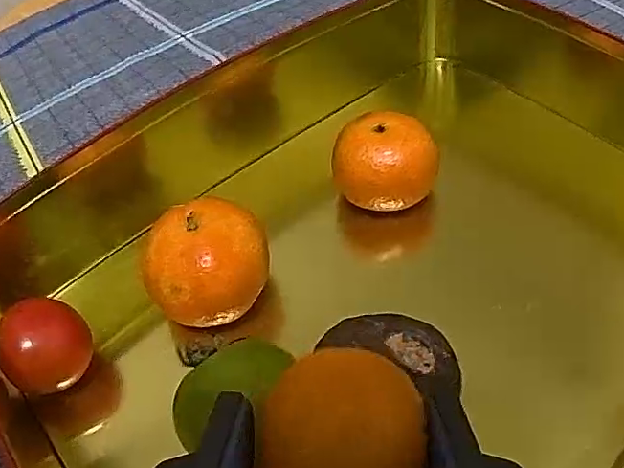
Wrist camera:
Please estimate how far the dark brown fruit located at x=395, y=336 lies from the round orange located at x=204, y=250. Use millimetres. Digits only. 60
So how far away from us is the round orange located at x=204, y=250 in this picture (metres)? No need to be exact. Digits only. 0.17
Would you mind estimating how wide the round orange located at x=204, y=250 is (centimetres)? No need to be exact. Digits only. 4
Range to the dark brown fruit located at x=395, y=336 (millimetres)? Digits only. 152
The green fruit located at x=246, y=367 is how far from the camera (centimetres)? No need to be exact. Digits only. 14
